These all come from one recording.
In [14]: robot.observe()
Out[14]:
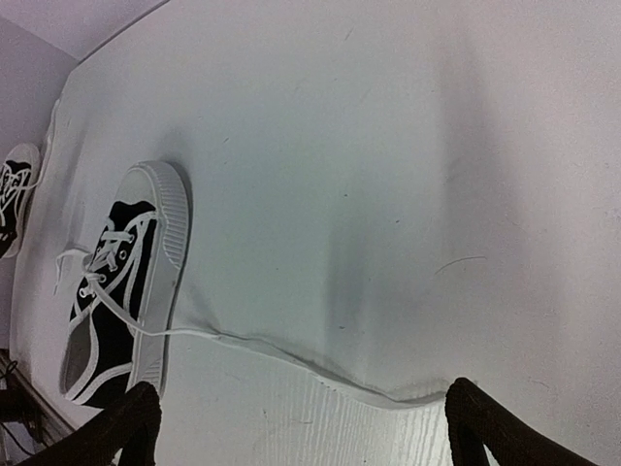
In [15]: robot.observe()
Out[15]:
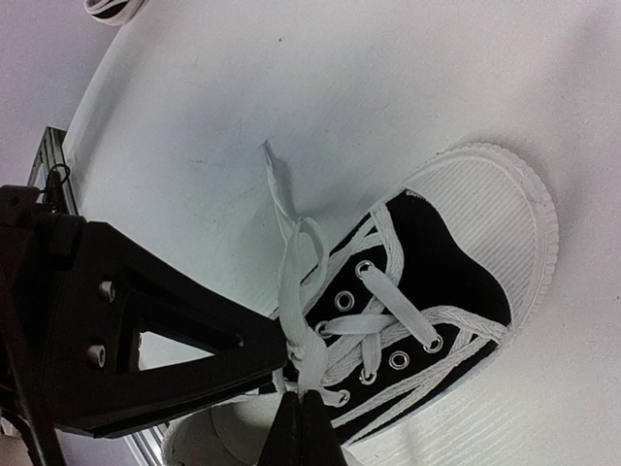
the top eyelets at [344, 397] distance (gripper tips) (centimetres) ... 4.1
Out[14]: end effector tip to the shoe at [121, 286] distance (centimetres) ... 21.7
